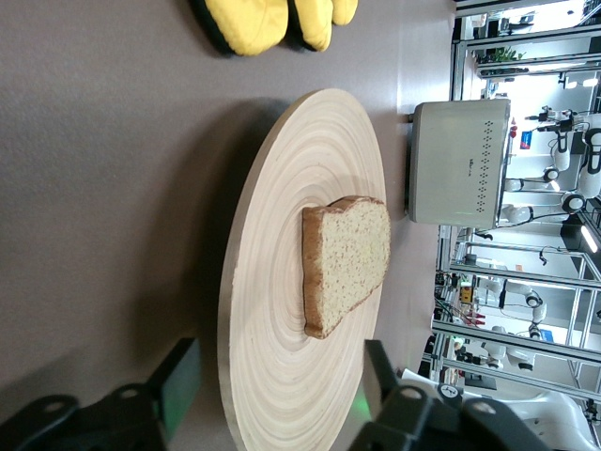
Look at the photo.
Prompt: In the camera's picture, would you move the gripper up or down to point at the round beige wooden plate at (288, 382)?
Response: Down

